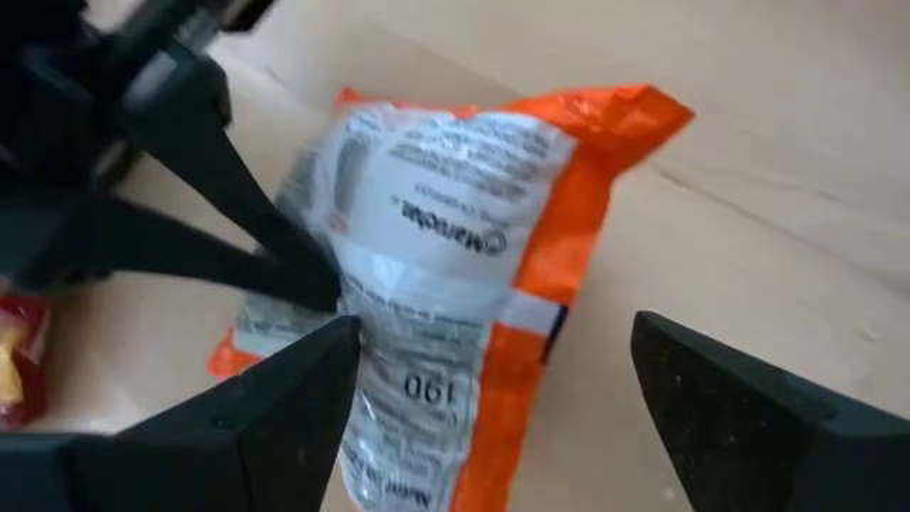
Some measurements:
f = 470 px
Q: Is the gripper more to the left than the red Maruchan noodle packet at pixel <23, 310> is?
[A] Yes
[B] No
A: [B]
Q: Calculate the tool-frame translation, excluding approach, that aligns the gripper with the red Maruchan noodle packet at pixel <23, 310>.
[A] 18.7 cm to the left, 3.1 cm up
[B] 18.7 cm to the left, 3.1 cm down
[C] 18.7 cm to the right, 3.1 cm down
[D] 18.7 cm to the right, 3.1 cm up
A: [B]
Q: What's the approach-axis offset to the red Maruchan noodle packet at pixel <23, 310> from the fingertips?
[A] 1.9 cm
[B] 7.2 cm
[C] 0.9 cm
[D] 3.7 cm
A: [B]
